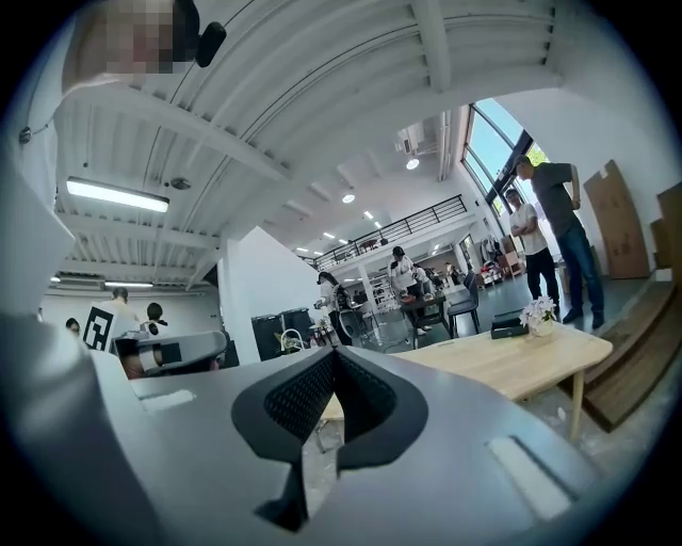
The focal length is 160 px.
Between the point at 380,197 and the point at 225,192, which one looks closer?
the point at 225,192

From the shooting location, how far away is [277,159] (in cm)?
152.4

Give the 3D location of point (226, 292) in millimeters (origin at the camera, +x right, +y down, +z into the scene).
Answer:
(-1763, 350, 2209)

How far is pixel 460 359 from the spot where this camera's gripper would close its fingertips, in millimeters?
1026

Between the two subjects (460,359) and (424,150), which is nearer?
(460,359)

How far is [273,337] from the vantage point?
2641 millimetres

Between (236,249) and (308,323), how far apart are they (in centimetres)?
212.0

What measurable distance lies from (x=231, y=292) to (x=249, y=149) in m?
1.891

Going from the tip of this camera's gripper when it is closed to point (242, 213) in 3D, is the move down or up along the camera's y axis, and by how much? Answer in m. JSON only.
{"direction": "up", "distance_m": 0.875}

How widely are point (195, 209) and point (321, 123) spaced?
1956mm

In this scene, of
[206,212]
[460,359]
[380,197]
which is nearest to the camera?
[460,359]

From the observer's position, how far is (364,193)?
23.653ft

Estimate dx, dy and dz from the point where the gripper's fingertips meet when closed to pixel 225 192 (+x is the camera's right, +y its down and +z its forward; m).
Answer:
(-1.437, -1.036, 1.572)

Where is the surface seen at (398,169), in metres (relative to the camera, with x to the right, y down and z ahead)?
(2.578, -4.483, 6.255)

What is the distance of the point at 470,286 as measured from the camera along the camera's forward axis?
165.9 centimetres

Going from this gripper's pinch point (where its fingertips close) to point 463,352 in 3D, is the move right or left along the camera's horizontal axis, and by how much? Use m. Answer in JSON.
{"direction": "right", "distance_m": 0.752}

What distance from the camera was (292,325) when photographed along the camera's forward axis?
3220 mm

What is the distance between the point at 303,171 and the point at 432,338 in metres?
2.935

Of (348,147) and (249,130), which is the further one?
(348,147)

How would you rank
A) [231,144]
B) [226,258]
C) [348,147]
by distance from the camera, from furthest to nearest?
1. [226,258]
2. [348,147]
3. [231,144]

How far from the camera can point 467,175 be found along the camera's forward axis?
173.79 inches

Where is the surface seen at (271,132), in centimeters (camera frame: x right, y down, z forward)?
(-65.0, -130.5, 119.2)

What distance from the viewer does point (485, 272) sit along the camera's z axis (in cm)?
421.4

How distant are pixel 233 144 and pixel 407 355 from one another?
2263 millimetres

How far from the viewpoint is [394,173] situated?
6508 millimetres

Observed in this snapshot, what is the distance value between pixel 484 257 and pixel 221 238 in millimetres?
7334

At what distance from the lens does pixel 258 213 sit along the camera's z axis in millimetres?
1989
